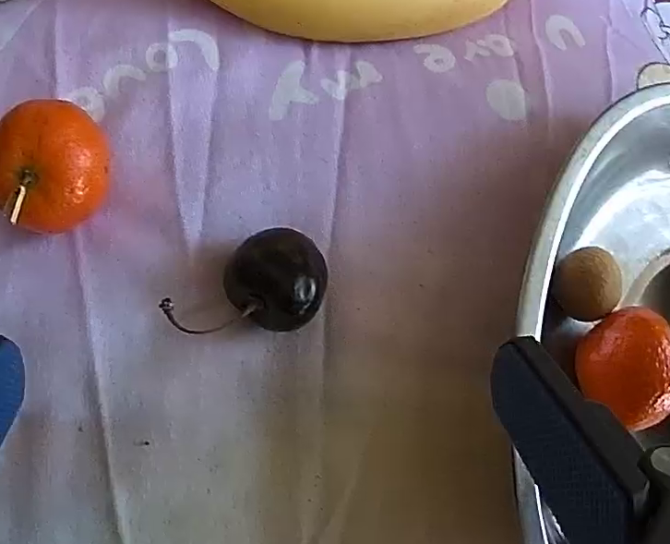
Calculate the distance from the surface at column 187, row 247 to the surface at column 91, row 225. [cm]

about 3.0 centimetres

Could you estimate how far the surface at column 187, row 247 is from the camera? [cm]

about 16.2 centimetres

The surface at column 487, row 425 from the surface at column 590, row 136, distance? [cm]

about 9.8 centimetres

